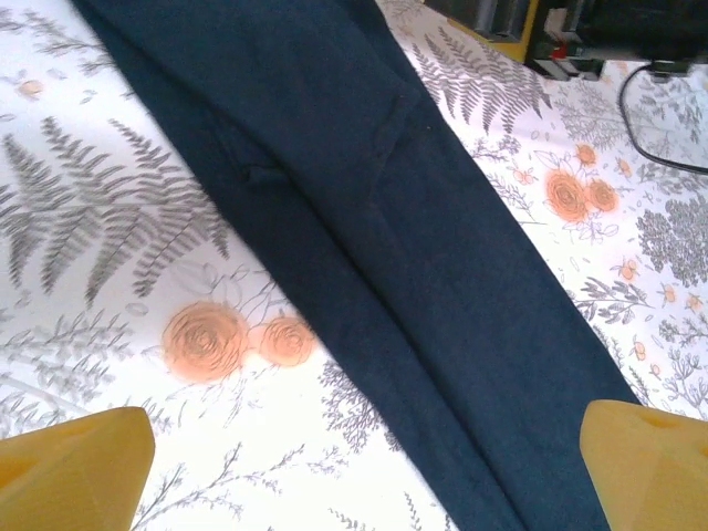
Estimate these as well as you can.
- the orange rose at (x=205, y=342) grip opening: 3.9 cm.
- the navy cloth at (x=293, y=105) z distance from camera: 25.2 cm.
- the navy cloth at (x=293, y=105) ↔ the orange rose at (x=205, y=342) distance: 14.3 cm.
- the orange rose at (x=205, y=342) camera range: 21.3 cm.
